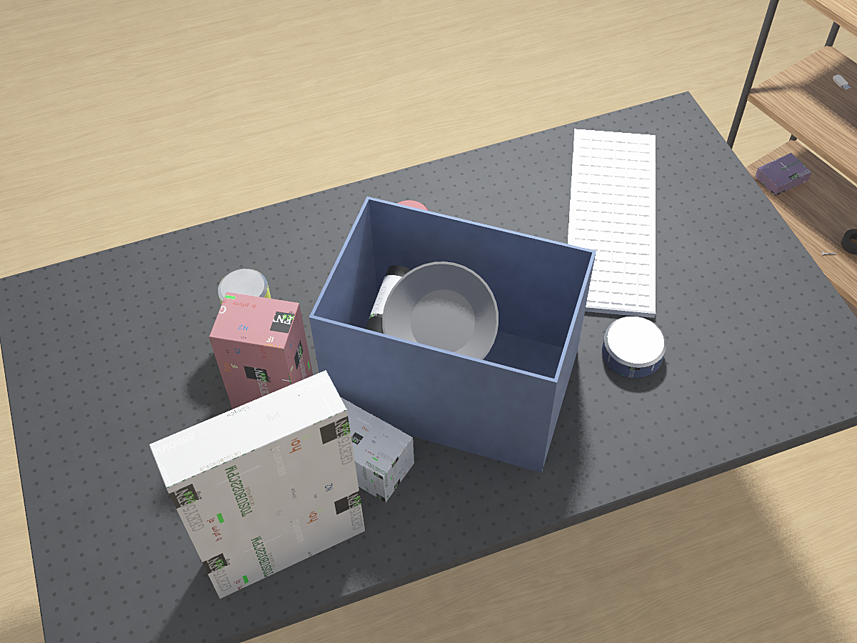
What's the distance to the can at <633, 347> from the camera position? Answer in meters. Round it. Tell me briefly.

Depth: 1.4 m.

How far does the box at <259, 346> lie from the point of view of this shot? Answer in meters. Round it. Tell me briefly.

Close to 1.3 m.

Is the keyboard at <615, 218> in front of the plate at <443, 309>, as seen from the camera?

no

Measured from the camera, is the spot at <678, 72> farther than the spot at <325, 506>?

yes

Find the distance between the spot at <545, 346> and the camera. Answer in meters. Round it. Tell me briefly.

1.5 m.

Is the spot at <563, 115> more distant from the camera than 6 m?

no

